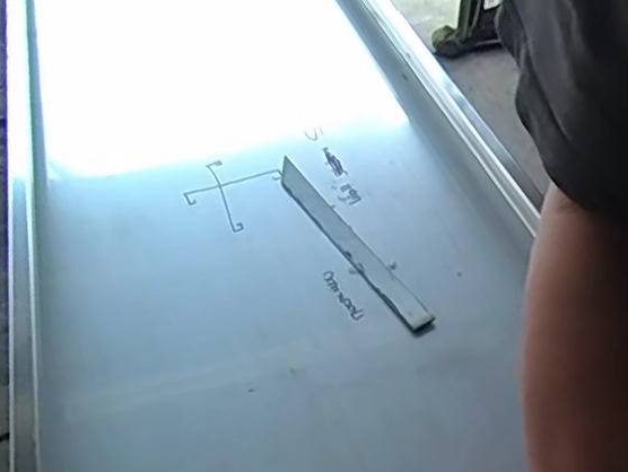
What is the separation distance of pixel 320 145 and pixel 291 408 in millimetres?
290

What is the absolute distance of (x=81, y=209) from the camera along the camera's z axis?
2.109ft

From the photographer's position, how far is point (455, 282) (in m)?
0.580

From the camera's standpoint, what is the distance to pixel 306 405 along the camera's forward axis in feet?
1.650

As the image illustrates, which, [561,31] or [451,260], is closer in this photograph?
[561,31]

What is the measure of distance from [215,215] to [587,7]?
0.437m

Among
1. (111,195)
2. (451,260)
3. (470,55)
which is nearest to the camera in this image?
(451,260)

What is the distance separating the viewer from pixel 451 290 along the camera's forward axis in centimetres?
57.5

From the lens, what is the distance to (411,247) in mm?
605

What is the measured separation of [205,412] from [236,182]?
0.241 meters

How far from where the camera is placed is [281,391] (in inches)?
20.21

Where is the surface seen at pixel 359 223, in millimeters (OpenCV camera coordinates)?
(38, -11, 623)

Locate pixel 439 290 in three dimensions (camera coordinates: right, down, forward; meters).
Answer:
(0.096, 0.042, 0.573)

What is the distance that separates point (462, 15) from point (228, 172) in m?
1.828

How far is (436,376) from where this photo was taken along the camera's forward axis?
52.2 cm

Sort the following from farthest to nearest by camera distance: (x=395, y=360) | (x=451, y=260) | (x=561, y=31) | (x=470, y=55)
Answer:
(x=470, y=55)
(x=451, y=260)
(x=395, y=360)
(x=561, y=31)

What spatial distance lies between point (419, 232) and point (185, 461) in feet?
0.863

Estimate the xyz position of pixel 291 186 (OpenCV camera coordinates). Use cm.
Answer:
(-1.9, -4.3, 66.3)

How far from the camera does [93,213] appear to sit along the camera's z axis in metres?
0.645

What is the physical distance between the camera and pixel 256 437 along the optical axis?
0.490 metres

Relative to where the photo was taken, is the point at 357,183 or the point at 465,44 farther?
the point at 465,44

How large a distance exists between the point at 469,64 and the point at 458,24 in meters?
0.169

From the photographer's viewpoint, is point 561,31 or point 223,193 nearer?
point 561,31
